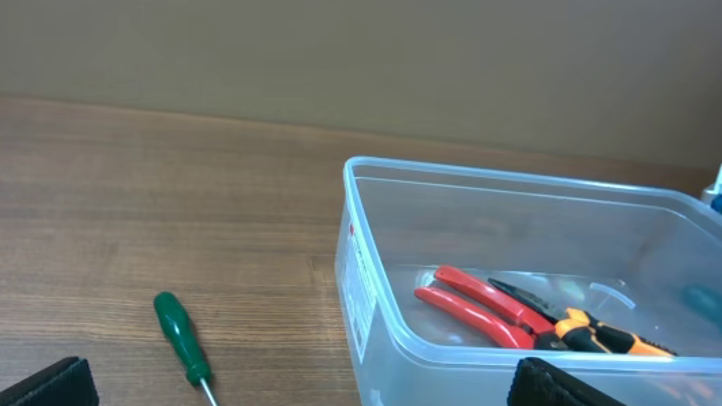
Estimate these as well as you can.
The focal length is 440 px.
- left or right of the gripper, the pliers at (x=518, y=329)?
- The pliers at (x=518, y=329)? right.
- After a 430 mm push forward along its pointing axis, is the end effector still shy of the container at (x=624, y=251)? True or false?
- false
- If you want to line up with the green screwdriver, is it a left or a right move?
- My answer: left.
- left or right for the container at (x=624, y=251)
- Right, as far as I can tell.
